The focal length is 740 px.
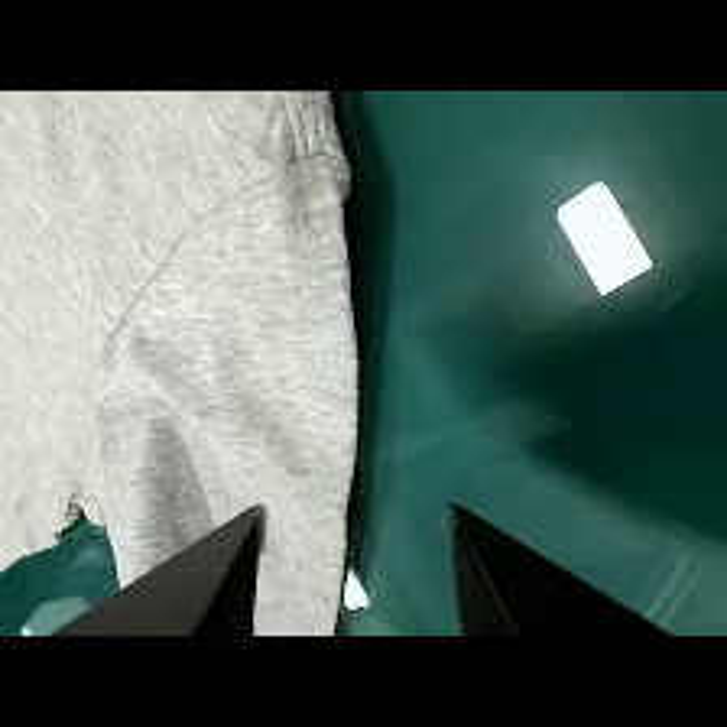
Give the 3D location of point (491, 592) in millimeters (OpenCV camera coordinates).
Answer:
(30, 32, 128)

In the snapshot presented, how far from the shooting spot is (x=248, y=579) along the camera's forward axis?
154 millimetres

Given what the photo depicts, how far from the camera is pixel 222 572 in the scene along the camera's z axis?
13.5cm

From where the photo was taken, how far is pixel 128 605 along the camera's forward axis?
11.8 cm

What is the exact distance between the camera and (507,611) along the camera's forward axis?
0.390 ft

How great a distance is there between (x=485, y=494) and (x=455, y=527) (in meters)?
0.040

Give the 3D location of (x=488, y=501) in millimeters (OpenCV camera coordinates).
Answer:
(46, 26, 196)

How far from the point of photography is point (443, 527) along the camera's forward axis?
0.210m

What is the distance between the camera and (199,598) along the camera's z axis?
4.93 inches

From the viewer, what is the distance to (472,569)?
14.5cm

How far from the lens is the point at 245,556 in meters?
0.149

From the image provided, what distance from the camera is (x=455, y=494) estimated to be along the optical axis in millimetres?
203

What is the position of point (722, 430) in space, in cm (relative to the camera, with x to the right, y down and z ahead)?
(8.2, 0.5, 15.2)
